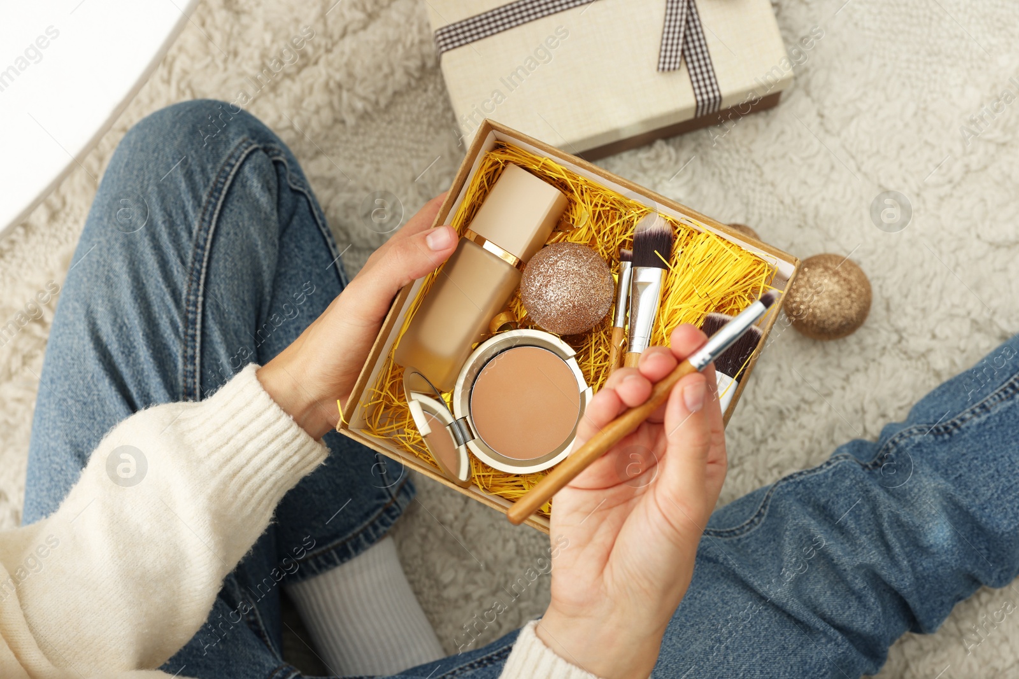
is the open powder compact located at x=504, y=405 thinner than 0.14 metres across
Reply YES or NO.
YES
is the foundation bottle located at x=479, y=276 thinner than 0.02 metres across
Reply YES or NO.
NO
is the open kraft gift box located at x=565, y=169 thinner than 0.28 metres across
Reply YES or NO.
YES
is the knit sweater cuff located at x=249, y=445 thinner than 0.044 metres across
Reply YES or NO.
NO
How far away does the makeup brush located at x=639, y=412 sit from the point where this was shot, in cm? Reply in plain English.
Seen from the camera, the makeup brush located at x=639, y=412 lies at a depth of 42.2 centimetres.
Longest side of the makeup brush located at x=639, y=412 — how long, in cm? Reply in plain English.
The actual length of the makeup brush located at x=639, y=412 is close to 16.1 centimetres.
